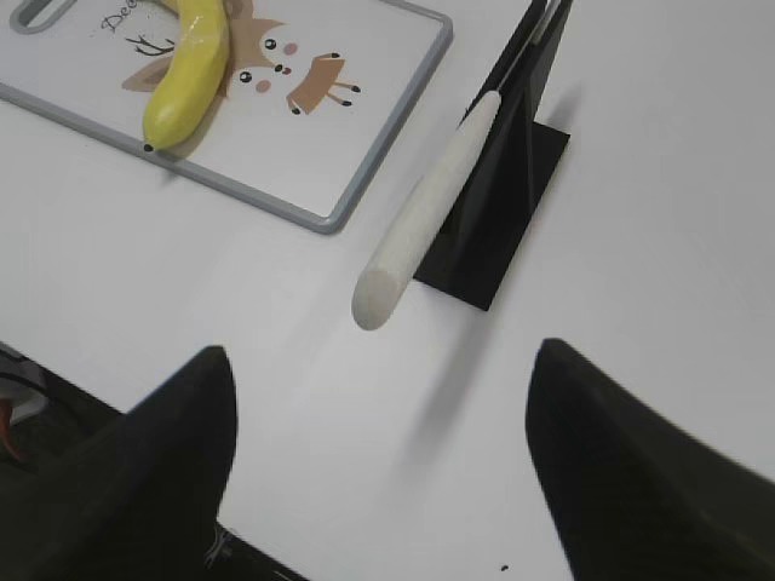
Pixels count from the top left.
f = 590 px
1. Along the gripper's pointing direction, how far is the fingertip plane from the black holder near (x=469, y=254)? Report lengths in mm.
about 258 mm
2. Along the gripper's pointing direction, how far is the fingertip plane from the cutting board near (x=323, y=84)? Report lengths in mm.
about 372 mm
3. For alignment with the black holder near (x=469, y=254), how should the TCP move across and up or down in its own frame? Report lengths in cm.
6.1 cm to the right, 8.0 cm down
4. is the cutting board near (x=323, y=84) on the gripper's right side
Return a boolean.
false
